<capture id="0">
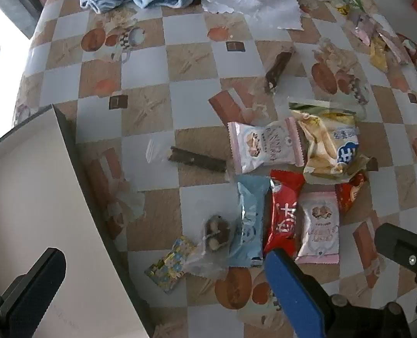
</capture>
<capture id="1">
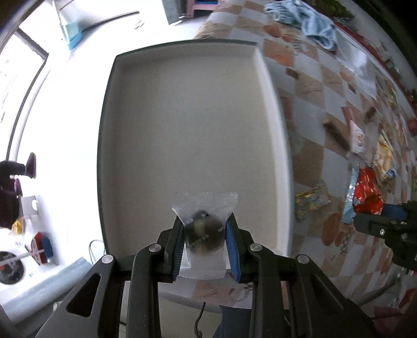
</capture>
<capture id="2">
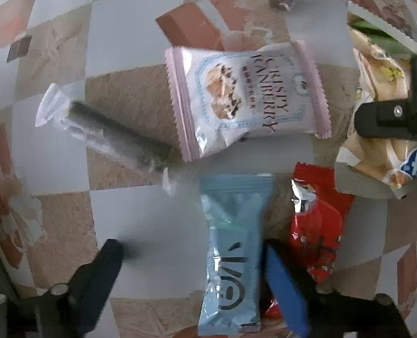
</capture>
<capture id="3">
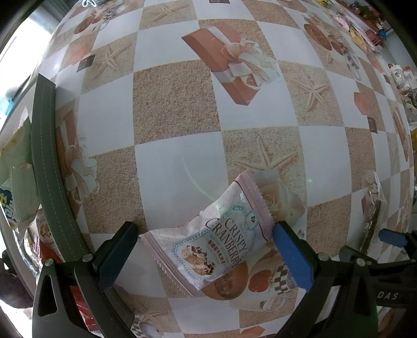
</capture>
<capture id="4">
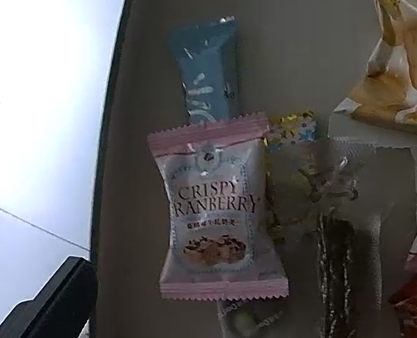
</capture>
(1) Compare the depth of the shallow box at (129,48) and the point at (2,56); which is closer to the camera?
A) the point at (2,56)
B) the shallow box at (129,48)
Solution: B)
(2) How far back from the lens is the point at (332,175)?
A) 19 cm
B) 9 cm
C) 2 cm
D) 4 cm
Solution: A)
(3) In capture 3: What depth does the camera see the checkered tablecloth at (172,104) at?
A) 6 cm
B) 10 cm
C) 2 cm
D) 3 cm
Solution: B)
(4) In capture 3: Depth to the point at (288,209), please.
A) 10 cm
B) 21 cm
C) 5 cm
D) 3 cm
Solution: A)
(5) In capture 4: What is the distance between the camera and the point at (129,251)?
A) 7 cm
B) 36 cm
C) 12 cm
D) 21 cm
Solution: D)
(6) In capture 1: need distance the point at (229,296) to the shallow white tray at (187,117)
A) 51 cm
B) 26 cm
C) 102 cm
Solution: B)
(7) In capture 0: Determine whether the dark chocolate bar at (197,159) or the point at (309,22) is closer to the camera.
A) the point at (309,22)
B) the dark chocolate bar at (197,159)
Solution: B)
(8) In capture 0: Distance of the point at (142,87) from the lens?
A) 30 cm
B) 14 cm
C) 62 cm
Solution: A)
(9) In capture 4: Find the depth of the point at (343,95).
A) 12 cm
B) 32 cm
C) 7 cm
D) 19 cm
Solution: D)
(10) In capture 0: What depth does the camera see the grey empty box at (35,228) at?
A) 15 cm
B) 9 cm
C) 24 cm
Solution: C)
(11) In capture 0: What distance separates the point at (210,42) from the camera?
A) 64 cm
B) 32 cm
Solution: B)
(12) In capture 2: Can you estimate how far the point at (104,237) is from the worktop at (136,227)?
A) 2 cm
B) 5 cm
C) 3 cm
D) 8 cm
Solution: A)
